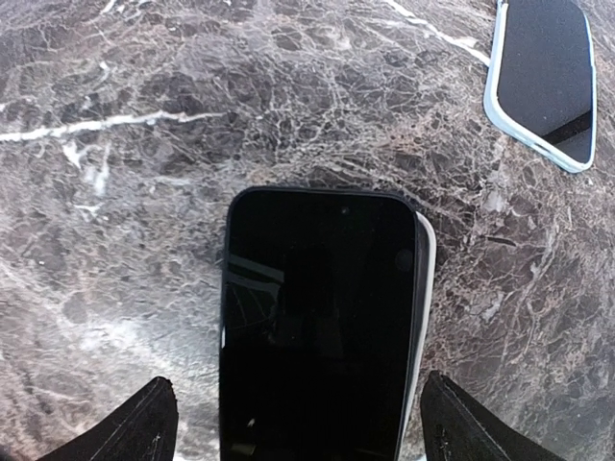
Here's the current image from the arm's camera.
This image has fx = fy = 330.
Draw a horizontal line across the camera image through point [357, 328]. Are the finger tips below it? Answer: yes
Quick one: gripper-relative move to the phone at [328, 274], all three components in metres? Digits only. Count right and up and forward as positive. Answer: 0.010, 0.024, 0.036
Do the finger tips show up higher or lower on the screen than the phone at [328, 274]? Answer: lower
